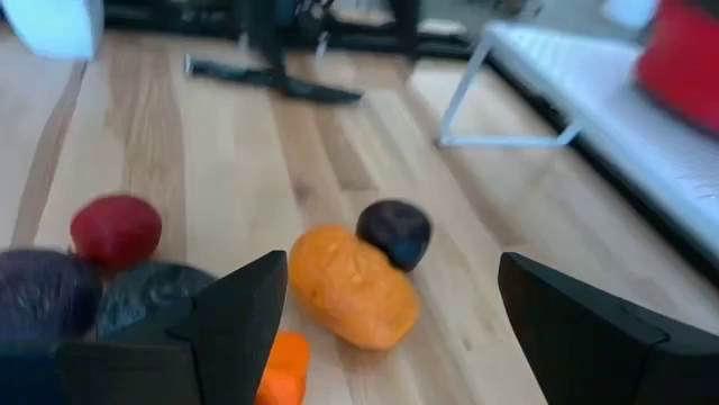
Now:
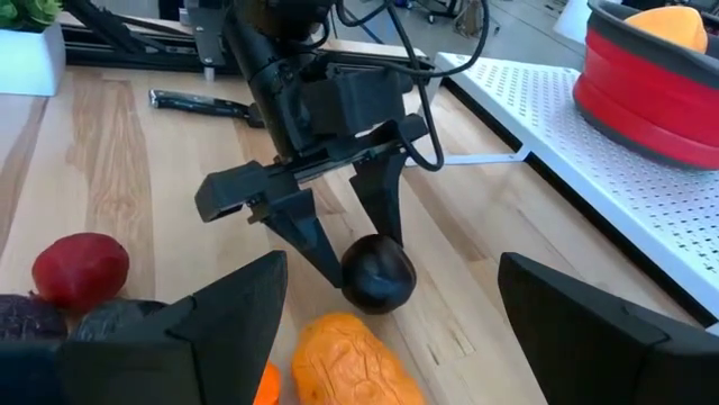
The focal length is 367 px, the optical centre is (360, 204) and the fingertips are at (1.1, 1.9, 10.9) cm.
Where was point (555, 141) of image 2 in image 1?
[613, 118]
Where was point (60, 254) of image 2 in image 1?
[96, 216]
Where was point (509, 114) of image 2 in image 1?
[562, 89]
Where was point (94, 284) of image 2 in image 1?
[129, 245]
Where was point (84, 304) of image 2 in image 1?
[120, 263]
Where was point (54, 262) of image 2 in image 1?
[91, 223]
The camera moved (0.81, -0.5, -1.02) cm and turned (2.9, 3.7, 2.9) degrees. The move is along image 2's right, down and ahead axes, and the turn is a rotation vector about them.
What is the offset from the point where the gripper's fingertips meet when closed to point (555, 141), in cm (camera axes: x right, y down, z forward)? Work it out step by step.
Same point in image 1: (613, 118)
Lens distortion: small
Corrected for the turn = (613, 118) rotated by (-2.9, -3.7, -2.9) degrees = (573, 129)
Shift in x = 573 - 555 = 18 px
Pixels from centre = 573 - 360 = 213 px
Depth = (focal length × move right - pixels from centre × move ahead) / shift = (367 × 0.81 - 213 × (-1.02)) / 18 = (297.27 - (-217.26)) / 18 = 514.53 / 18 = 28.6 cm
Right of the camera = (x - centre x) × depth / focal length = (555 - 360) × 28.6 / 367 = 15.2 cm
Down from the camera = (y - centre y) × depth / focal length = (141 - 204) × 28.6 / 367 = -4.9 cm
From the fingertips = (right, down, depth) - fingertips = (15.2, -4.9, 28.6) - (1.1, 1.9, 10.9) = (14.1, -6.8, 17.7) cm
Between the fingers? no
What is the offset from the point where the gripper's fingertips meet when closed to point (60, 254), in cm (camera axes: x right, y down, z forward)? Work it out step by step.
Same point in image 1: (96, 216)
Lens distortion: small
Corrected for the turn = (96, 216) rotated by (-2.9, -3.7, -2.9) degrees = (59, 250)
Shift in y = 250 - 254 = -4 px, too small to triangulate
Depth by eye ≈ 21.2 cm
Right of the camera ≈ -17.5 cm
Down from the camera ≈ 2.9 cm
From the fingertips = (right, down, depth) - fingertips = (-17.5, 2.9, 21.2) - (1.1, 1.9, 10.9) = (-18.6, 1.0, 10.3) cm
Between the fingers? no
